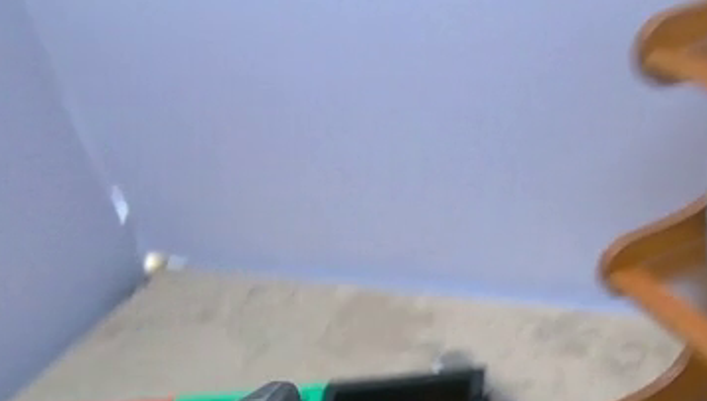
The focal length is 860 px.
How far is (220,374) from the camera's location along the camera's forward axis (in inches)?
32.78

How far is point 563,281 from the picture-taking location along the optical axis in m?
0.773

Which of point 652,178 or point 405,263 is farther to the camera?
point 405,263

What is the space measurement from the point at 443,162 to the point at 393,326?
16.5cm

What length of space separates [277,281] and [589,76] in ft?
1.434

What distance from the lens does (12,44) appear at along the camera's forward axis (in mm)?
958

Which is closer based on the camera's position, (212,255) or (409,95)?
(409,95)

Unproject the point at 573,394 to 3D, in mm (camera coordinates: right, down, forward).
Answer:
(179, 157, 672)

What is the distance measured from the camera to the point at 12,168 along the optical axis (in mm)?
958

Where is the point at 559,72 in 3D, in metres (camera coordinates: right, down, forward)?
(0.162, -0.101, 0.672)

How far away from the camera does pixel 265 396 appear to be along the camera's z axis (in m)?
0.135

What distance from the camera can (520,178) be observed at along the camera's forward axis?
742 millimetres

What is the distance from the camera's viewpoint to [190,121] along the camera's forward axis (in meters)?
0.922

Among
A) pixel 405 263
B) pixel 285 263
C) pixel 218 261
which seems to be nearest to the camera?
pixel 405 263

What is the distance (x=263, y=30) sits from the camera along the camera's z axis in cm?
81.1

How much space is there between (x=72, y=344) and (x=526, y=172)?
52.2cm

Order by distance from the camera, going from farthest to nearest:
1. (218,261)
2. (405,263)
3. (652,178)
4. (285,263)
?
(218,261) > (285,263) > (405,263) > (652,178)

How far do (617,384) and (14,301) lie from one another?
0.632 metres

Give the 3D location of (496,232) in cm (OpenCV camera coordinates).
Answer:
(13.2, 2.9, 78.6)

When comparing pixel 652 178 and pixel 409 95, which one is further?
pixel 409 95

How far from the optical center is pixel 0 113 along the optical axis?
948mm

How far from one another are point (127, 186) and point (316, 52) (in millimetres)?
347

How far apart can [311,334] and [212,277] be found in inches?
7.59
